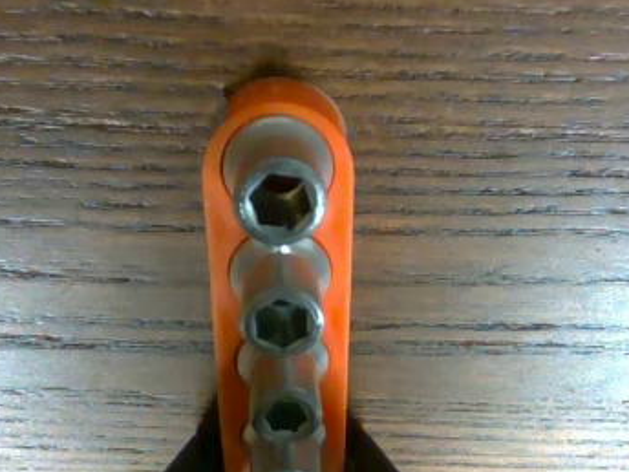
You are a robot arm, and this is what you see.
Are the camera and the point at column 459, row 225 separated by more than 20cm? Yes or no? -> no
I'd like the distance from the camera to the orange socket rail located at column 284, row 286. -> about 6.7cm
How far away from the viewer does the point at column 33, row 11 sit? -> about 6.5cm
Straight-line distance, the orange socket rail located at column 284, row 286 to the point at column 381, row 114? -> about 2.3cm
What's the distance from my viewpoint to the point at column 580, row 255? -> about 8.1cm
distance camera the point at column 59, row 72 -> about 6.7cm
